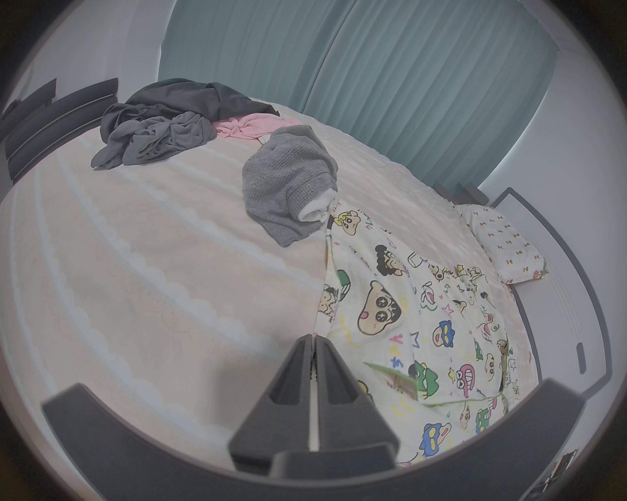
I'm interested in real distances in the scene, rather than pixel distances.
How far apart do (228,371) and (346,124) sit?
149.8 cm

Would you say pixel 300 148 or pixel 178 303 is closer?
pixel 178 303

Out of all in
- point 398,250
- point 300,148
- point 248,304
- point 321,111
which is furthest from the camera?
point 321,111

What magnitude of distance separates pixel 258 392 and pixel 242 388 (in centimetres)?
1.2

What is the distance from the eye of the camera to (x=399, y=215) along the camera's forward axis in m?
0.387

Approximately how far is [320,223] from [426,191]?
91.0 cm

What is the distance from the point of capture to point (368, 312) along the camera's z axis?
157 millimetres

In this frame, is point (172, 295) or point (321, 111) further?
point (321, 111)

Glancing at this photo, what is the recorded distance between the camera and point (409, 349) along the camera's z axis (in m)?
0.120

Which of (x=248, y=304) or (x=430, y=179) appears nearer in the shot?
(x=248, y=304)

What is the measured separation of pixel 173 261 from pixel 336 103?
1441 mm

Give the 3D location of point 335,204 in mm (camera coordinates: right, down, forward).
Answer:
(41, -80, 290)

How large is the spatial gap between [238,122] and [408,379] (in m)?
0.550

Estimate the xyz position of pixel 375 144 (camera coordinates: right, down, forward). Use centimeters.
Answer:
(50.4, -84.7, 117.1)

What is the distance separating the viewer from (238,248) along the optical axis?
6.61 inches

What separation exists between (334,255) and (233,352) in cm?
13.8

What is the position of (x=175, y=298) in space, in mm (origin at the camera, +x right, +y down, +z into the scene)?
(-114, 40, 114)

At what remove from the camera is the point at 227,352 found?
4.24 inches

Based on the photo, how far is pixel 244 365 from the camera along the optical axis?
107 millimetres

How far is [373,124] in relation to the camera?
1.058 meters

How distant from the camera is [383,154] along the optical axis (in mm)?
1212

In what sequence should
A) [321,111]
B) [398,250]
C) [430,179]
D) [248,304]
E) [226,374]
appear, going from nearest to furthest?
[226,374]
[248,304]
[398,250]
[321,111]
[430,179]

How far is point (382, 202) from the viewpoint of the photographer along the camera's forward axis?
395mm
